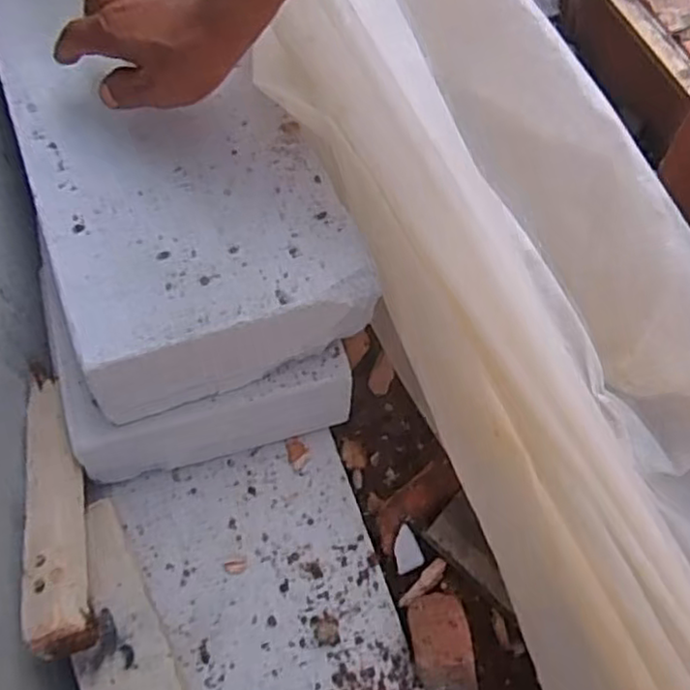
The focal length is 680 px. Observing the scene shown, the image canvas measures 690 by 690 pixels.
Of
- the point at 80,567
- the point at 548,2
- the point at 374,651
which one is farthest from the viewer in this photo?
the point at 548,2

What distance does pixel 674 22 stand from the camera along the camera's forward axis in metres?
1.237

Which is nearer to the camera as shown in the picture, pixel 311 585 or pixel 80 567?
pixel 80 567

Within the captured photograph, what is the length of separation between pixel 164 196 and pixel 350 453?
24.5 centimetres

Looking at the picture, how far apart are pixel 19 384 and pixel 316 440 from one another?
0.790 ft

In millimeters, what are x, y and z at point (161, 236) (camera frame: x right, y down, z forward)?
(-122, -72, 465)

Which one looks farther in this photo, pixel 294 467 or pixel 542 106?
pixel 542 106

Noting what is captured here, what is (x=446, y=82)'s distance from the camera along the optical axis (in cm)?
65.6

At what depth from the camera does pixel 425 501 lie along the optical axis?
538mm

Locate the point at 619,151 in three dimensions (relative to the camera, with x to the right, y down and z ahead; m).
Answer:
(0.237, -0.167, 0.576)

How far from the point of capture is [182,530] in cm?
50.7

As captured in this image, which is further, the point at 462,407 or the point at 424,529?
the point at 424,529

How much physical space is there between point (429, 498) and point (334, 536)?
8.3 centimetres

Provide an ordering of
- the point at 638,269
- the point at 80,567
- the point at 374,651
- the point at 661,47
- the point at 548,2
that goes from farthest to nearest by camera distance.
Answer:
the point at 548,2
the point at 661,47
the point at 638,269
the point at 374,651
the point at 80,567

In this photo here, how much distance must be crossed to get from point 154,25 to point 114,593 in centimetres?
35.3

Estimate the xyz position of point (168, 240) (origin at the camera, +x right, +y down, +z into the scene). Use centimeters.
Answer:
(-11.7, -6.9, 46.4)

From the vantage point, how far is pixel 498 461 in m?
0.440

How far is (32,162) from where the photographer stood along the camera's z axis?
0.498 m

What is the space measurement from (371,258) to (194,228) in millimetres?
122

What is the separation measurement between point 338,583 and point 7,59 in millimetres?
472

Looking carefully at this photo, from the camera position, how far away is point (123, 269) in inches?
17.74

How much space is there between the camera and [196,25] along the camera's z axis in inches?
15.98

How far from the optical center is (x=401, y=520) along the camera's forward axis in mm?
532
